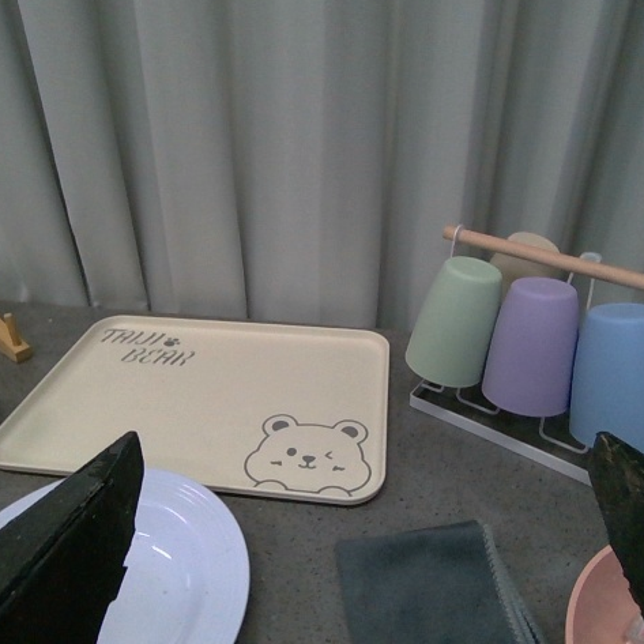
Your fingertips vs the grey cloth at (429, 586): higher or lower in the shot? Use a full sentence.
In the shot, the fingertips appear higher than the grey cloth at (429, 586).

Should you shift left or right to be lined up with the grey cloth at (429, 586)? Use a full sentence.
From the hand's current position, the grey cloth at (429, 586) is to the right.

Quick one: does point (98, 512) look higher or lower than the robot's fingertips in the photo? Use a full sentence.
Point (98, 512) is lower in the photo.

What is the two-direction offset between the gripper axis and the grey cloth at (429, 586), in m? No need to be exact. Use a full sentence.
The sideways and vertical offset from the gripper's axis to the grey cloth at (429, 586) is 0.08 m right and 0.29 m down.

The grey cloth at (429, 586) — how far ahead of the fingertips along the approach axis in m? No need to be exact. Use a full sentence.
The fingertips would come level with the grey cloth at (429, 586) after a forward move of 0.17 m.

